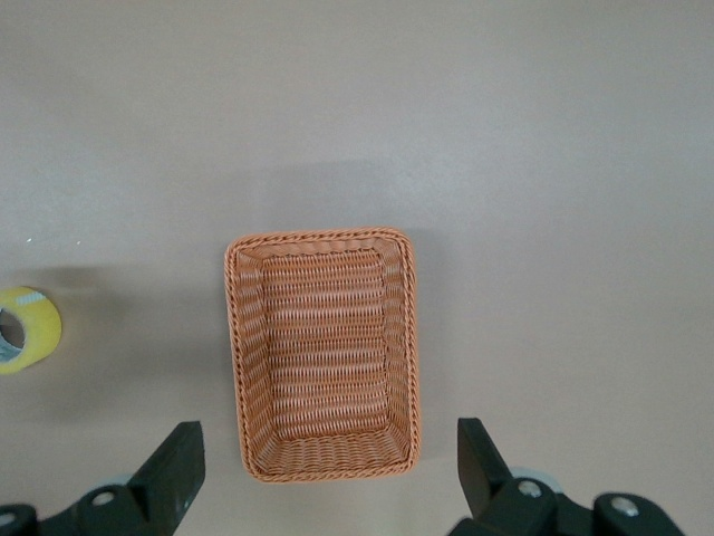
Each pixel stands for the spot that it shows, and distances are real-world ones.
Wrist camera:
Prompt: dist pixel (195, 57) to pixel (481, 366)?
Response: about 587 millimeters

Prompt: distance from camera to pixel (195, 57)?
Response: about 576 millimeters

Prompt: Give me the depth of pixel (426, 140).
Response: about 592 millimeters

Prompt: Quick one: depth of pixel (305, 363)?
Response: about 627 millimeters

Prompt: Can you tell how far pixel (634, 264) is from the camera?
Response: about 615 millimeters

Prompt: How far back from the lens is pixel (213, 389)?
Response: about 630 millimeters

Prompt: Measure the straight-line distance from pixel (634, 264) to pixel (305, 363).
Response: about 495 millimeters

